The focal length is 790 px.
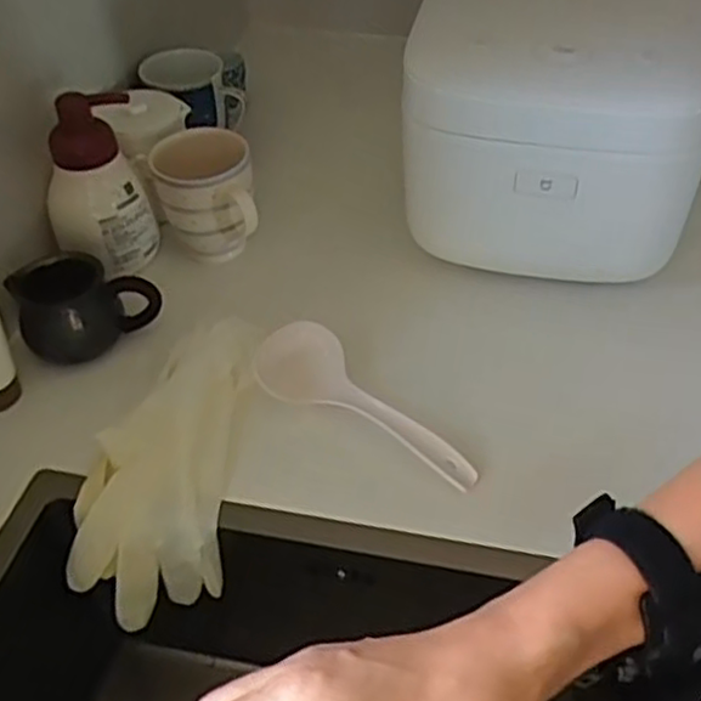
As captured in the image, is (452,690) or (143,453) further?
(143,453)

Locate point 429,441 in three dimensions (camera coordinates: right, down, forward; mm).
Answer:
(56, 64, 557)

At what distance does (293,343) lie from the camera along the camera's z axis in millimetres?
598

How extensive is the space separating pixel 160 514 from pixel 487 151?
0.345 meters

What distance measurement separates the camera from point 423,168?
0.617m

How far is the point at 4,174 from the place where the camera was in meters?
0.617

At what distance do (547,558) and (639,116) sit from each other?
30.6 cm

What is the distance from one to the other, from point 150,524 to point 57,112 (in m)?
0.328

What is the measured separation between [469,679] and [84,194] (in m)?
0.511

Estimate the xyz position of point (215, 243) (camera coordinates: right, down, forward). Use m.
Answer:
(-0.119, -0.095, 0.705)

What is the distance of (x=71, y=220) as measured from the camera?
66.1cm

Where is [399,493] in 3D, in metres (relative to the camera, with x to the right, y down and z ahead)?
(0.034, 0.098, 0.548)

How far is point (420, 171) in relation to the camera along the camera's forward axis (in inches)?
24.51

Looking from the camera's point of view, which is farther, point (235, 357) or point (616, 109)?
point (235, 357)

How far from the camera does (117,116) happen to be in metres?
0.714

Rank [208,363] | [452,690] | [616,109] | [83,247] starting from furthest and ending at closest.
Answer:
1. [83,247]
2. [208,363]
3. [616,109]
4. [452,690]

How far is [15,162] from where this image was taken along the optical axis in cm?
62.1

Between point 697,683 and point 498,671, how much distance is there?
122mm

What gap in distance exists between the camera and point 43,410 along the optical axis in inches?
25.10

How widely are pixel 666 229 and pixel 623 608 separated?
1.302ft

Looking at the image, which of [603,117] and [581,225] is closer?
[603,117]

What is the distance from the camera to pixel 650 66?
21.27 inches

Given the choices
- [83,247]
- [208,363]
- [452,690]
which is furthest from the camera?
[83,247]
